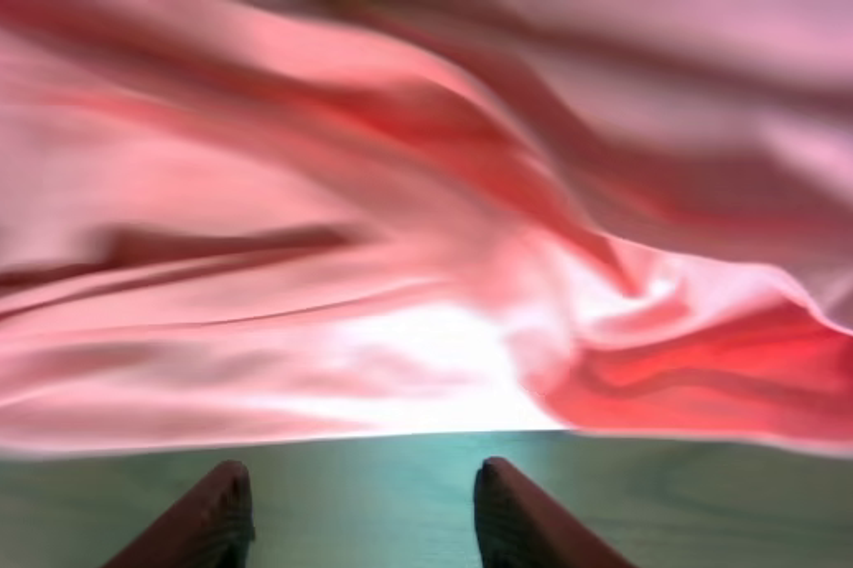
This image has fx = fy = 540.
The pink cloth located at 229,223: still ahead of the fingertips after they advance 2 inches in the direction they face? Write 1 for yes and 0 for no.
1
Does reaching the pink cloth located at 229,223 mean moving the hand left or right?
Pretty sure it's left.
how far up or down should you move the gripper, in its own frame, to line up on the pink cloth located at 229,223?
Shift 1.0 inches up.
